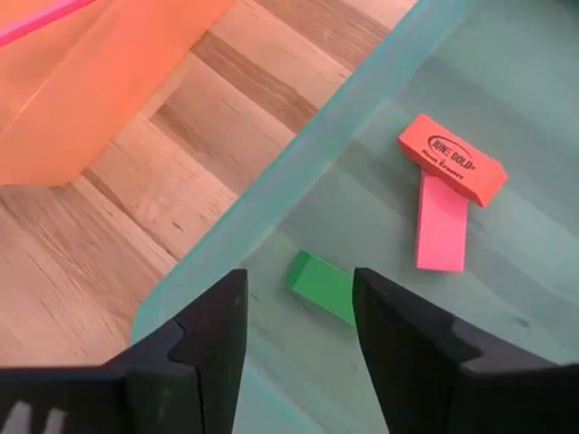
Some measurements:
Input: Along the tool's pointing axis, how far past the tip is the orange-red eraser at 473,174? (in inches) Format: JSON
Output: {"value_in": 3.1}
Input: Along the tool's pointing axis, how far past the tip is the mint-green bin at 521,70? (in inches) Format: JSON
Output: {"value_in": 4.4}
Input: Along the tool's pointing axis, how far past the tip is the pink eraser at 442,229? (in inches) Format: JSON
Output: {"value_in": 2.9}
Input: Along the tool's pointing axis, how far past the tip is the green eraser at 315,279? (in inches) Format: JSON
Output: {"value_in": 2.7}
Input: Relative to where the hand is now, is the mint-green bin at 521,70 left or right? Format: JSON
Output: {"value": "right"}
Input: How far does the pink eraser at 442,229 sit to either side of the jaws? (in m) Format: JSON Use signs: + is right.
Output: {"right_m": 0.071}
